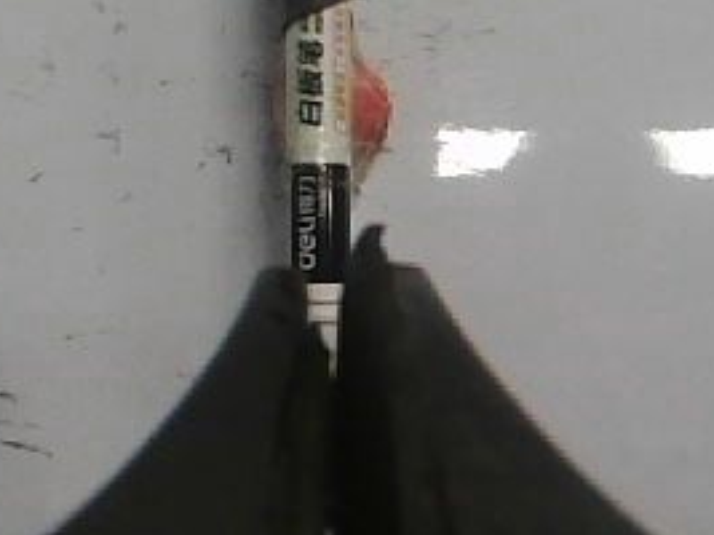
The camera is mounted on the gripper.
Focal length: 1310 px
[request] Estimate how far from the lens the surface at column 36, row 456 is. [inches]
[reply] Approx. 13.3 in.
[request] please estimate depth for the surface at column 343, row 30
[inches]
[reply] Approx. 12.2 in.
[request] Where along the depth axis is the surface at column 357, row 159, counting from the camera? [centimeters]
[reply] Approx. 32.9 cm.
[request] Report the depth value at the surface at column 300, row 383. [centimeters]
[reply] Approx. 10.9 cm.
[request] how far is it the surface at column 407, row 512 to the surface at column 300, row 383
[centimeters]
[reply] Approx. 2.5 cm.
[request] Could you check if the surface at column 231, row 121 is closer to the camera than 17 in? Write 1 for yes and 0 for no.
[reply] 1
